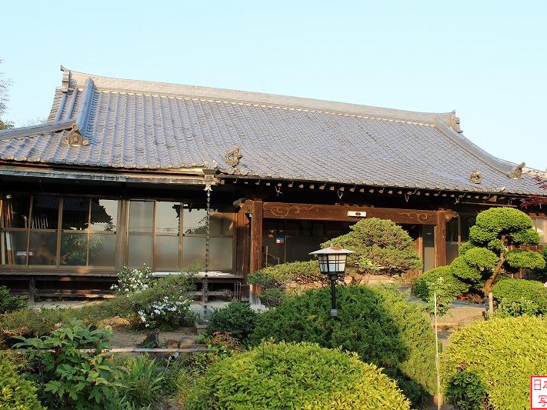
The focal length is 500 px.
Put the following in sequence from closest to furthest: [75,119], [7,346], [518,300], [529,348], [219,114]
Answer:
1. [529,348]
2. [7,346]
3. [518,300]
4. [75,119]
5. [219,114]

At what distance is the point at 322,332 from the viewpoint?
4669 millimetres

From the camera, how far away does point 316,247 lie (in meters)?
14.2

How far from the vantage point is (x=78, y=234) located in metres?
10.8

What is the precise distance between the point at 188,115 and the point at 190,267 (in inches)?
251

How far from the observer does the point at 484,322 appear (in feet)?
16.1

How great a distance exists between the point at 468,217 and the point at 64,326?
12260mm

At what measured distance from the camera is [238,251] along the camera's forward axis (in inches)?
465

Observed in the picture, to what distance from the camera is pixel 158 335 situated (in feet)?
24.4

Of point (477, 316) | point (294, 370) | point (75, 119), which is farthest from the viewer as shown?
point (75, 119)

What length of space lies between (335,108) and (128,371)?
1351 cm

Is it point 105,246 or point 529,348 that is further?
point 105,246

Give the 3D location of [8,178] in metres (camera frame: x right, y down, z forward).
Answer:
(-5.49, -0.56, 10.38)

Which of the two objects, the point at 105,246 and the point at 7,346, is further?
the point at 105,246

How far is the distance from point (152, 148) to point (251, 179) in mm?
2648

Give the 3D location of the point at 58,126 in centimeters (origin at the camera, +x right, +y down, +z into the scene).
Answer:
(-475, -174, 1109)

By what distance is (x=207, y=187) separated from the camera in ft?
31.3

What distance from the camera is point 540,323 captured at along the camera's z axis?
4.74m

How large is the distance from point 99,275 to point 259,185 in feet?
12.6

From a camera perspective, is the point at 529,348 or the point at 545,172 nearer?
the point at 529,348

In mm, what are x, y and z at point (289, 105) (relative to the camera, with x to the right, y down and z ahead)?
(537, -3325, 16756)

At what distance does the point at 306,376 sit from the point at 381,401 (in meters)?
0.49

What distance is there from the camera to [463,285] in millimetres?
8587
